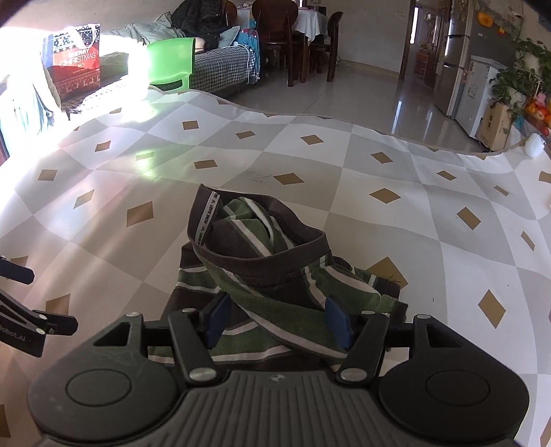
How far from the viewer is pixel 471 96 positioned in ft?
4.767

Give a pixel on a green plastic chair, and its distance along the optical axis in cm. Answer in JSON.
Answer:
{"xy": [170, 62], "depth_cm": 70.4}

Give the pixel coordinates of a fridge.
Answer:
[458, 52]

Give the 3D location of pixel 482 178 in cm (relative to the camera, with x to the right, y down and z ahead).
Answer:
(53.5, -15.7, 49.7)

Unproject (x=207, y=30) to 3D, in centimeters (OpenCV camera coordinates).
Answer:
(-50.3, -150.7, 134.1)

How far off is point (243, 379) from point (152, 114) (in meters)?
0.813

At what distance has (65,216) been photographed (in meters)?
0.348

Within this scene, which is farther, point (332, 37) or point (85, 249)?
point (332, 37)

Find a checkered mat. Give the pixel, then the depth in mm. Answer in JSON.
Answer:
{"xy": [379, 206], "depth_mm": 374}

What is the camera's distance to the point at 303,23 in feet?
5.386

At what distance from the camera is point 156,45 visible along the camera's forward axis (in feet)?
2.143

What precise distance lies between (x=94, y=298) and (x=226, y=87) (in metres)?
1.564

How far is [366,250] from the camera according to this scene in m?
0.296

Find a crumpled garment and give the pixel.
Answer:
[262, 248]

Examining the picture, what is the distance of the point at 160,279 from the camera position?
10.44 inches

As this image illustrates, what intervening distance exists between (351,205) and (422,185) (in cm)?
19.0

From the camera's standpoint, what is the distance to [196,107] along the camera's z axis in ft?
2.275

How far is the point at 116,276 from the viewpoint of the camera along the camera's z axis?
262 mm

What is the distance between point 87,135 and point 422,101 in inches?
123.35

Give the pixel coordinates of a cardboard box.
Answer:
(496, 124)

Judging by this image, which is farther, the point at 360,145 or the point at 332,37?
the point at 332,37

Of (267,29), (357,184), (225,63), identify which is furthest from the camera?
(267,29)
